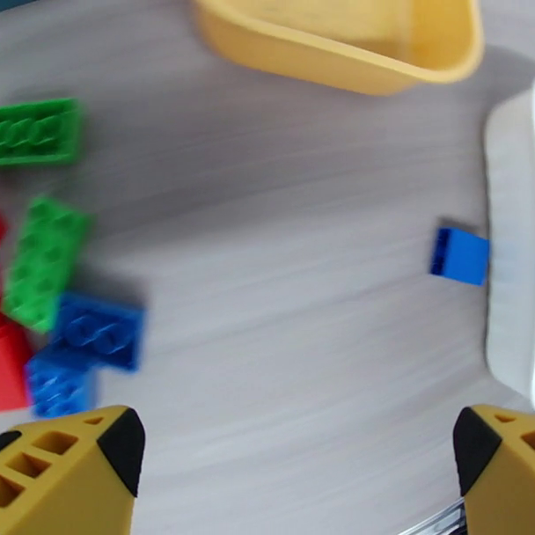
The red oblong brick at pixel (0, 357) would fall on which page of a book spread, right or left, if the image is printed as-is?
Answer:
left
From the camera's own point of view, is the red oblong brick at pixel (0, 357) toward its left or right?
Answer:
left
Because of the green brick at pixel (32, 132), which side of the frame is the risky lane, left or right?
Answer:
left
